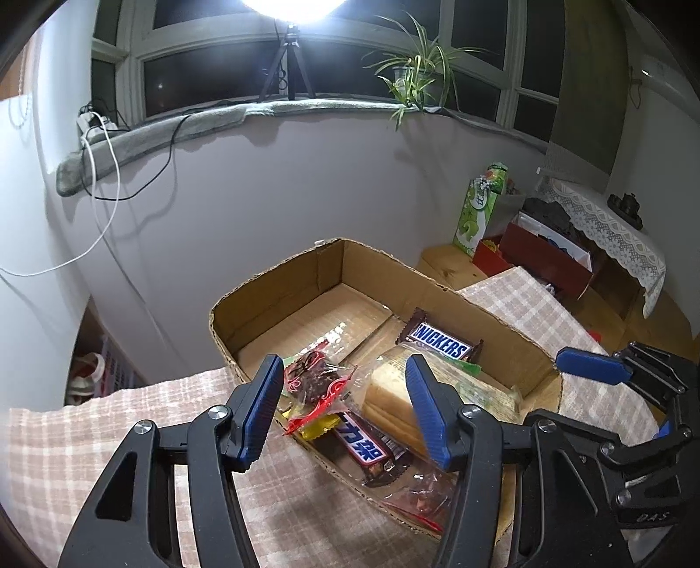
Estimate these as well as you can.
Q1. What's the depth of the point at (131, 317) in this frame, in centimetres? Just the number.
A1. 52.3

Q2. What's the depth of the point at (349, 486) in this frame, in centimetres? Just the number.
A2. 10.8

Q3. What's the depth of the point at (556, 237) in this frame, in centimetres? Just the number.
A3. 66.1

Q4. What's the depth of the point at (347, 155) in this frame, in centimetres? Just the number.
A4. 53.1

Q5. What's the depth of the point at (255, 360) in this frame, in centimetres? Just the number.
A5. 22.5

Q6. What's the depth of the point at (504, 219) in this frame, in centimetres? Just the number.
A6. 72.8

